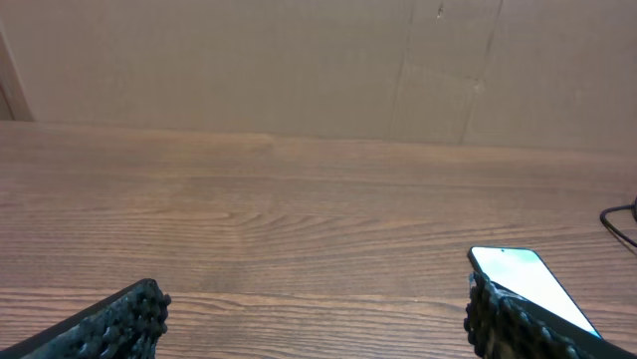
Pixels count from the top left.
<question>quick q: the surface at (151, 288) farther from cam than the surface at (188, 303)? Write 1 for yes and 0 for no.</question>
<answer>0</answer>
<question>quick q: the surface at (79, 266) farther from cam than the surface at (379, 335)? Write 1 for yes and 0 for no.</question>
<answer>1</answer>
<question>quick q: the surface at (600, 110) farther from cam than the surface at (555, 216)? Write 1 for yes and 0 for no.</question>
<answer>1</answer>
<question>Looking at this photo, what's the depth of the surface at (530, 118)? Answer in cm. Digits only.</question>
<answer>61.7</answer>
